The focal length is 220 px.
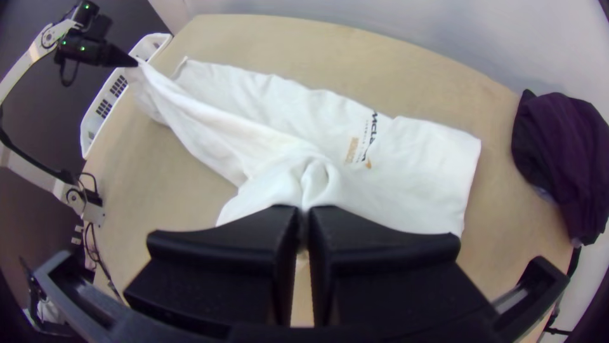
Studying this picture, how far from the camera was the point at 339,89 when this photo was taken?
1.093ft

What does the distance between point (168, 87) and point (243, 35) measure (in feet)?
0.850

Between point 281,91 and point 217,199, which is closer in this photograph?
point 217,199

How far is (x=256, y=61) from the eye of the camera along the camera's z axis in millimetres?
408

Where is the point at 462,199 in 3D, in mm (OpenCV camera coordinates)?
(175, 59, 190)

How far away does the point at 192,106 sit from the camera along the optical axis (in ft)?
0.890

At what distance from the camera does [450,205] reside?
195 mm

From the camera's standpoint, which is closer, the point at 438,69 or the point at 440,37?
the point at 438,69

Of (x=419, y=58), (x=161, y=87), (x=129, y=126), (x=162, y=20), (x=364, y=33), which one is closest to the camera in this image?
(x=161, y=87)

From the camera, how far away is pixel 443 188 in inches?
8.03

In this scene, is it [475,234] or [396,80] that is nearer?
[475,234]

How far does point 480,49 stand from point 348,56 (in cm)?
33.3

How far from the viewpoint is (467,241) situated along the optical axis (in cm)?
19.7

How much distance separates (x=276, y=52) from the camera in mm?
408

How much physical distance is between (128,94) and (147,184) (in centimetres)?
40.5

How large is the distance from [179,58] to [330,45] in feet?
1.407

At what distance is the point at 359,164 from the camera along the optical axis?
261 mm

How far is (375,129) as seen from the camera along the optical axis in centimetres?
27.2

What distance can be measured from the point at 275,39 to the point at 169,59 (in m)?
0.357

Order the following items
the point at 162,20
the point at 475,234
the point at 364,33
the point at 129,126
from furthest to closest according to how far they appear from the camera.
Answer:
the point at 162,20, the point at 129,126, the point at 364,33, the point at 475,234

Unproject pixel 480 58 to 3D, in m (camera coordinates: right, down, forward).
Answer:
(0.416, -0.206, 0.359)

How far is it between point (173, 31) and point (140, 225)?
5.050ft

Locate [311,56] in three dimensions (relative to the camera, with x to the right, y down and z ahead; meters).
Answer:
(0.013, -0.164, 0.381)
